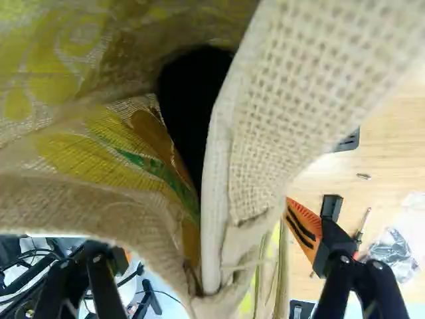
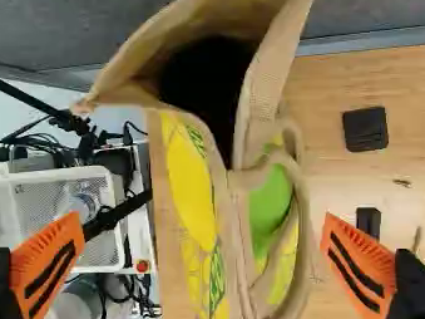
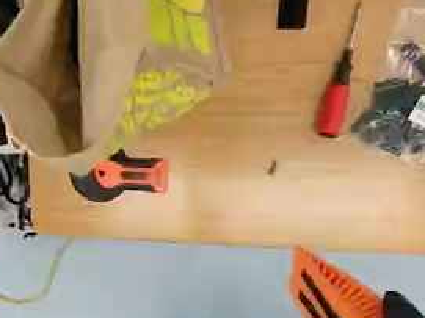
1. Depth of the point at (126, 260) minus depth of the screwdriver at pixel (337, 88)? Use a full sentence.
The point at (126, 260) is farther from the camera than the screwdriver at pixel (337, 88) by 69.8 cm.
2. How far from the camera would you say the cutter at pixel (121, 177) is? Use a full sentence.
The cutter at pixel (121, 177) appears at a camera distance of 49.8 cm.
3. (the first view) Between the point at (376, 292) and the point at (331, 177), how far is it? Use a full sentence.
The point at (331, 177) and the point at (376, 292) are 27.1 cm apart.
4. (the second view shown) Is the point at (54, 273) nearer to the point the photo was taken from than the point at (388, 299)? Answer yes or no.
no
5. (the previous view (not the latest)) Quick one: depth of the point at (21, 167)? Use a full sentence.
The picture puts the point at (21, 167) at a depth of 74.4 cm.
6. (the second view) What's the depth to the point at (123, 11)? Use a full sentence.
The z-distance from the camera to the point at (123, 11) is 34.9 cm.
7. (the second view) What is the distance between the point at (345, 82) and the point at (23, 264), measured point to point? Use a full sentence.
From the point at (345, 82) to the point at (23, 264) it is 48.3 cm.
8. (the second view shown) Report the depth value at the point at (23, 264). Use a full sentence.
Along the camera's viewing axis, the point at (23, 264) is 12.7 cm out.
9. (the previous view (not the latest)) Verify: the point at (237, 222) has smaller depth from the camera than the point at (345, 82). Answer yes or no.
yes
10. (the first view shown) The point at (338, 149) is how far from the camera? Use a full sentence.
The distance from the camera to the point at (338, 149) comes out to 29.3 cm.
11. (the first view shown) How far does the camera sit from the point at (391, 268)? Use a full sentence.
From where the picture was taken, the point at (391, 268) is about 33.3 cm away.
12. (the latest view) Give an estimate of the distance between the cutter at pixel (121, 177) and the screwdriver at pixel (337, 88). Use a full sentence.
The distance from the cutter at pixel (121, 177) to the screwdriver at pixel (337, 88) is 28.9 cm.
